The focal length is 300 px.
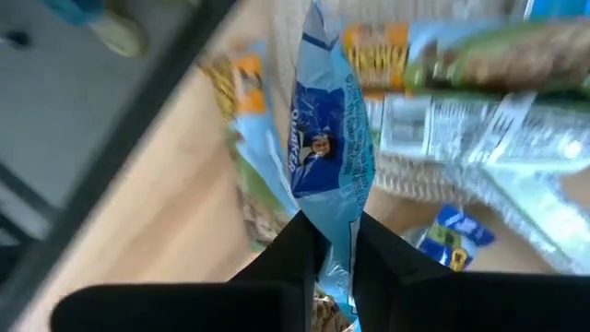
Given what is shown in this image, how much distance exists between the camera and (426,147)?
0.12m

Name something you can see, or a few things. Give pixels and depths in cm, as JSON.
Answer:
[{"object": "bar", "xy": [324, 148], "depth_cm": 8.1}]

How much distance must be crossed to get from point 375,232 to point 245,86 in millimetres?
103

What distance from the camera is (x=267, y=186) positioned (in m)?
0.15

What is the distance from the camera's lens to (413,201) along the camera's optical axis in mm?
164

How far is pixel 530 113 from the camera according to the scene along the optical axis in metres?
0.11

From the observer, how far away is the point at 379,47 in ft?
0.44

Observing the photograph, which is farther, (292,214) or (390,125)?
(292,214)

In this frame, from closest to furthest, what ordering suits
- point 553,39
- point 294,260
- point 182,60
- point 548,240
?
point 294,260, point 553,39, point 548,240, point 182,60

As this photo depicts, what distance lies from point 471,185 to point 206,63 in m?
0.15

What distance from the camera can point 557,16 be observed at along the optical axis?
0.401 ft

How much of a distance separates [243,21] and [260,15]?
0.01 meters

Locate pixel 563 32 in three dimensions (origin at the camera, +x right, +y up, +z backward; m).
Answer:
(0.097, 0.049, -0.108)

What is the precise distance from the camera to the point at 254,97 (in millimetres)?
152

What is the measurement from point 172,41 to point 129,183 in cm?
9.1

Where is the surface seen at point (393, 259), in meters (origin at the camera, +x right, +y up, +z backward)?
(0.021, -0.021, -0.066)

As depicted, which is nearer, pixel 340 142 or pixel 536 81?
pixel 340 142

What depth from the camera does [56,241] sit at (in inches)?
7.80
